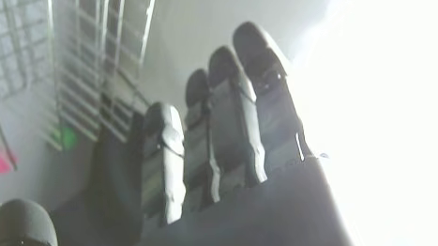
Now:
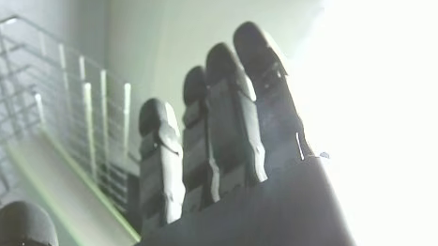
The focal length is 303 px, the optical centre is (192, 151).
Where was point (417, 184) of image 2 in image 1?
[433, 154]
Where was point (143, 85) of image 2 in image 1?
[162, 4]
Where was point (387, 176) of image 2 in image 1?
[404, 141]
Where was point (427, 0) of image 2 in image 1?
out of view
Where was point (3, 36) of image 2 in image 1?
out of view
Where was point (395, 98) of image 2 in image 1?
out of view
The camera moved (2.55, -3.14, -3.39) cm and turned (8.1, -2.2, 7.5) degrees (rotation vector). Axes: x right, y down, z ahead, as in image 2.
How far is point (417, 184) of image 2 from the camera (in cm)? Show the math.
Match in image 1: (433, 154)
Lens distortion: small
Without the rotation = (433, 154) rotated by (-8.1, 2.2, -7.5) degrees = (455, 164)
Shift in x = 455 - 417 = 38 px
Pixels from centre = 455 - 192 = 263 px
Depth = (focal length * move right - pixels from centre * move ahead) / shift = (303 * 2.55 - 263 * (-3.39)) / 38 = (772.65 - (-891.57)) / 38 = 1664.22 / 38 = 43.8 cm
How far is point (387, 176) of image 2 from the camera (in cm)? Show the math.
Match in image 1: (404, 141)
Lens distortion: small
Without the rotation = (404, 141) rotated by (-8.1, 2.2, -7.5) degrees = (421, 155)
Shift in x = 421 - 387 = 34 px
Pixels from centre = 421 - 192 = 229 px
Depth = (focal length * move right - pixels from centre * move ahead) / shift = (303 * 2.55 - 229 * (-3.39)) / 34 = (772.65 - (-776.31)) / 34 = 1548.96 / 34 = 45.6 cm
